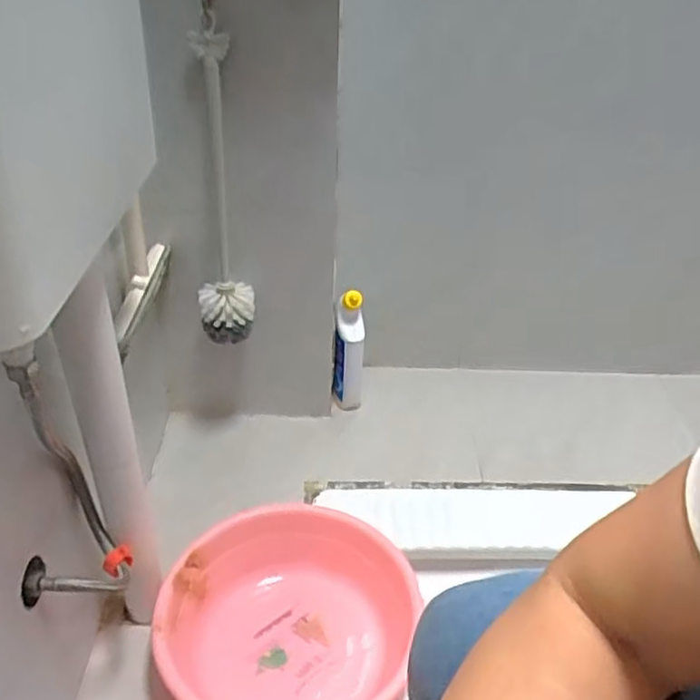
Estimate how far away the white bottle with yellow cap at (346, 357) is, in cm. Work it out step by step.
Opposite edges: (351, 289), (346, 411)
True size ≈ 20.7 cm
Apparent size = sqrt((351 - 346)^2 + (411 - 289)^2) = 122 px
Focal length ≈ 670 px
Distance = focal length * true size / apparent size = 670 * 20.7 / 122 = 113.7 cm
